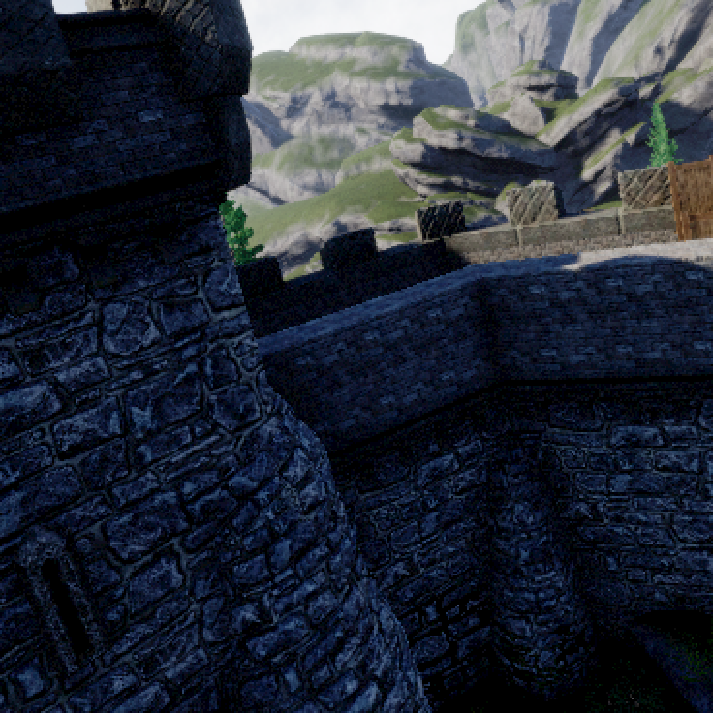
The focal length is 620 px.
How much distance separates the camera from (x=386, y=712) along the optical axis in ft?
39.3

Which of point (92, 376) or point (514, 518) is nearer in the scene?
point (92, 376)

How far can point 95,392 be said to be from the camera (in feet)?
29.0

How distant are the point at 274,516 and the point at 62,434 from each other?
11.6 feet

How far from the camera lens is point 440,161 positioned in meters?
68.8

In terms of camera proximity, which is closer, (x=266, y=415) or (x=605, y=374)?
(x=266, y=415)

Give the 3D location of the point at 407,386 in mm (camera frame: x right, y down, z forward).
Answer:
(1130, 554, 13817)

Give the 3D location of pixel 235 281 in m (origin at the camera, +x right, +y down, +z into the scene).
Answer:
(-1.91, -1.23, 9.78)

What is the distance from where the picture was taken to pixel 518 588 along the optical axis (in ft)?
52.6

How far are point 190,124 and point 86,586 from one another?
6.52 metres

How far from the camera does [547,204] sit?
1654 centimetres

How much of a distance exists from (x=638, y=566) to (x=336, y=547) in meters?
8.74

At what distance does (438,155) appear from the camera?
224 ft

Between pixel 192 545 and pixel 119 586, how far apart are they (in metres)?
1.11

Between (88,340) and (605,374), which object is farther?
(605,374)

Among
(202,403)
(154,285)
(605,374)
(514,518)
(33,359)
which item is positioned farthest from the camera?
(514,518)

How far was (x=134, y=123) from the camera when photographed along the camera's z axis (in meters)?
7.87

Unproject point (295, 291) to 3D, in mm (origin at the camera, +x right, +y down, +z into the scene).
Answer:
(-1630, -1833, 16595)

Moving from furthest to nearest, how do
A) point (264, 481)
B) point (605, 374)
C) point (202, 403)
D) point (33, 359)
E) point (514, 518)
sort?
point (514, 518) > point (605, 374) > point (264, 481) > point (202, 403) > point (33, 359)

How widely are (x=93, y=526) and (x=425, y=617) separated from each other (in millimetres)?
9729

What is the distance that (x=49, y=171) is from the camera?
7448mm

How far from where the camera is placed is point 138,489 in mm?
9487

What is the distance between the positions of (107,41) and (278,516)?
295 inches
